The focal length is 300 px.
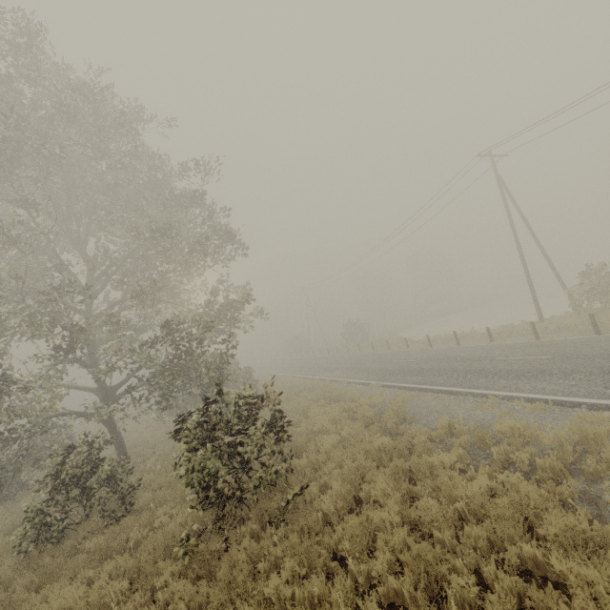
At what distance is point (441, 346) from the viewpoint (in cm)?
2245

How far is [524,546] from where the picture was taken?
420cm

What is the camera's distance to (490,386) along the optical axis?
10.6m

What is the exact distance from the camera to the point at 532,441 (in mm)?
6762

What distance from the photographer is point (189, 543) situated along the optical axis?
5773mm

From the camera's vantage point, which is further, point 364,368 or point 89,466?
point 364,368

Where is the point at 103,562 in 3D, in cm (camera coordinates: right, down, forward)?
(-452, 579, 684)

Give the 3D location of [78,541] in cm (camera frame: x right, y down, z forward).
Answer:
(-592, 619, 798)

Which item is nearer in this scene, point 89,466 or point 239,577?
point 239,577

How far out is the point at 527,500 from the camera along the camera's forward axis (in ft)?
16.7

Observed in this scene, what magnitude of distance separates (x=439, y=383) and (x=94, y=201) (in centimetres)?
1826

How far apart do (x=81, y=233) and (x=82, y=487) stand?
1629 centimetres

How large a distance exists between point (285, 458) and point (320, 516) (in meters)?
1.87

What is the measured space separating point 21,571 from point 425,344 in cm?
2422

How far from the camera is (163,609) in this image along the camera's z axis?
16.6ft

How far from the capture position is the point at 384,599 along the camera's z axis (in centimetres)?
428

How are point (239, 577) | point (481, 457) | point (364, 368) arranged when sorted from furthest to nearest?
point (364, 368), point (481, 457), point (239, 577)

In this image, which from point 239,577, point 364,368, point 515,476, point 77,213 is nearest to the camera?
point 239,577

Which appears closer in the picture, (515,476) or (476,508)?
(476,508)

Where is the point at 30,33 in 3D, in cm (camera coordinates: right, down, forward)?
(-933, -923, 1038)

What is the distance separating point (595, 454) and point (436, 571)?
403cm

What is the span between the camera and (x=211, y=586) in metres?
5.11
